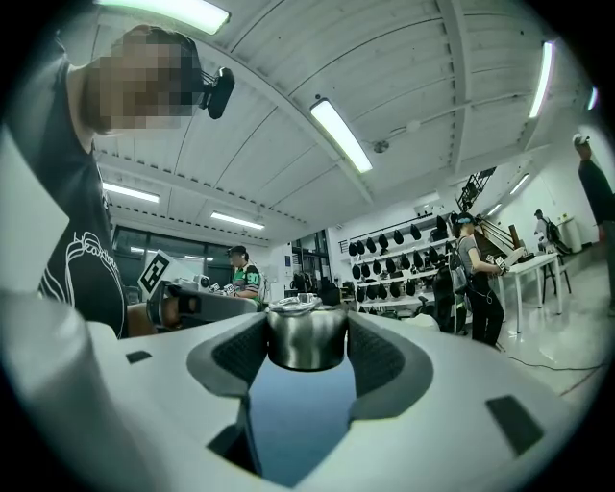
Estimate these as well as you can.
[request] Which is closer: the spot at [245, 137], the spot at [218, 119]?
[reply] spot at [218, 119]
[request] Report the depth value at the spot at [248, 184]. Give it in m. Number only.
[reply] 2.31
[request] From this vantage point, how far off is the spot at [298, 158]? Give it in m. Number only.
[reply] 1.93
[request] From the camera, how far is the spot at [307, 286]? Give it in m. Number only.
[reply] 5.67
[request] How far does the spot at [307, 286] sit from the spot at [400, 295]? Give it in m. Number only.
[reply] 4.02
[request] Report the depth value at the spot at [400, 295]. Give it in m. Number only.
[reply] 2.05
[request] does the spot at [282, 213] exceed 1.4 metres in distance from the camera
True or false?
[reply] True.
